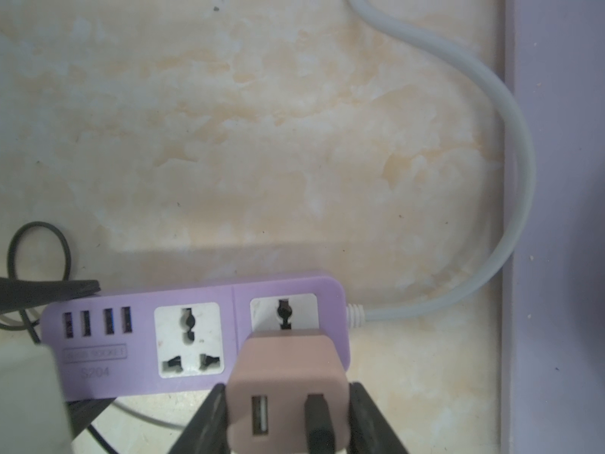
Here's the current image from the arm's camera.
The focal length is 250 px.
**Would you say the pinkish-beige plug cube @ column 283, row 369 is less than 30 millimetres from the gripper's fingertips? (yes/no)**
Yes

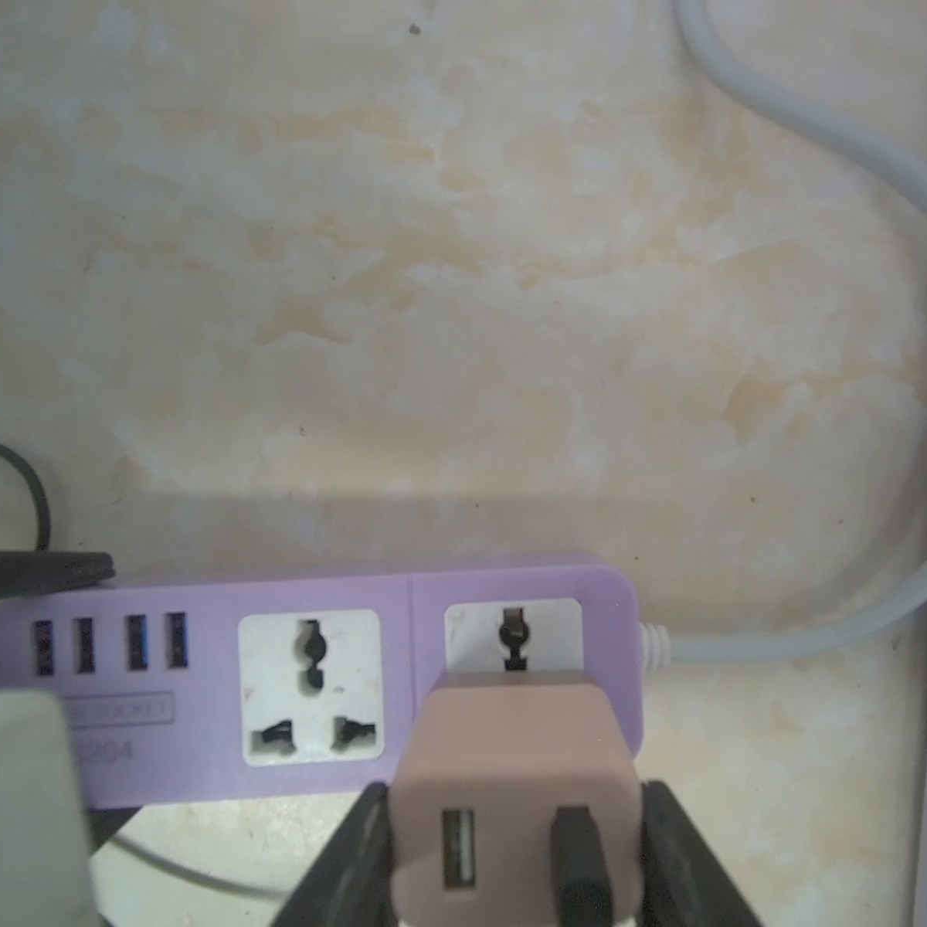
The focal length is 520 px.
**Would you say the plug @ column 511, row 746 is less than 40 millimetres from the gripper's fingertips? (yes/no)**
Yes

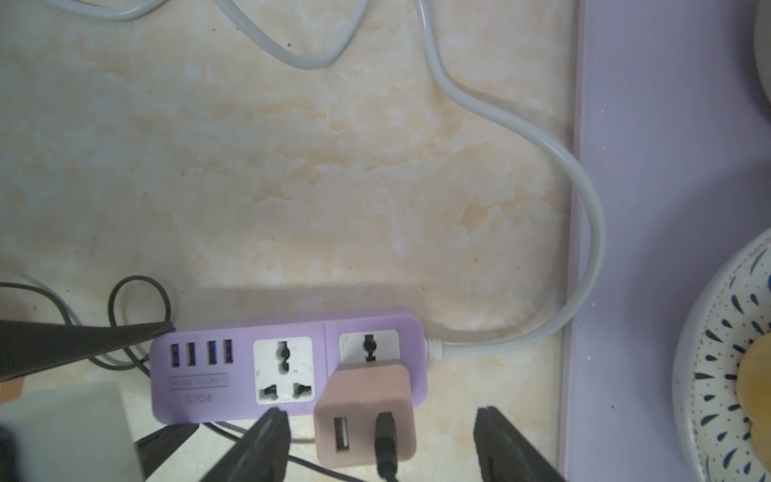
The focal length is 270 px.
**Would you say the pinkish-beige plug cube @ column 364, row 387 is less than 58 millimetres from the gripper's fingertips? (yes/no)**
Yes

